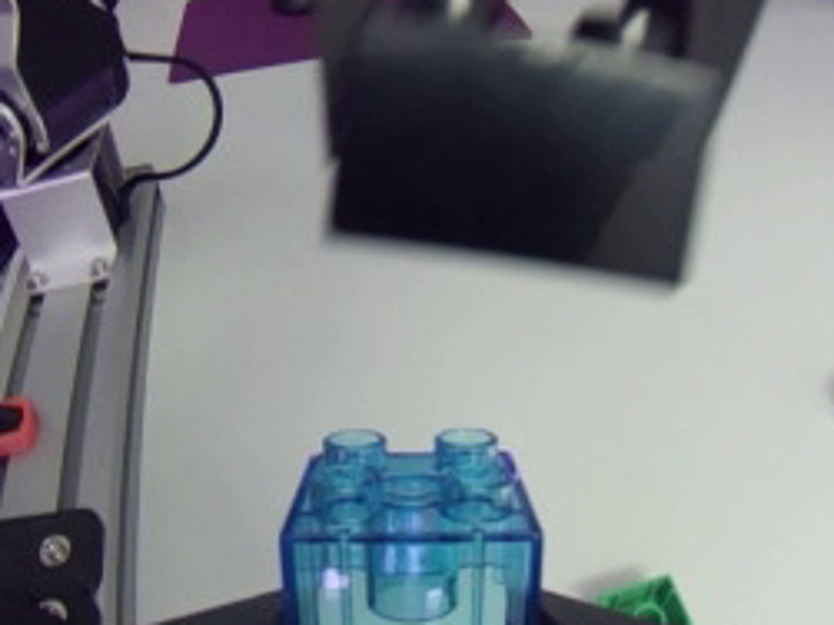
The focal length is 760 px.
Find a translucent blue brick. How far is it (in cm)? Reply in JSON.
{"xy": [410, 530], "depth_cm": 9.1}
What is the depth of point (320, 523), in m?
0.094
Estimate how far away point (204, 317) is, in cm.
42.5
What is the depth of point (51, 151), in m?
0.353
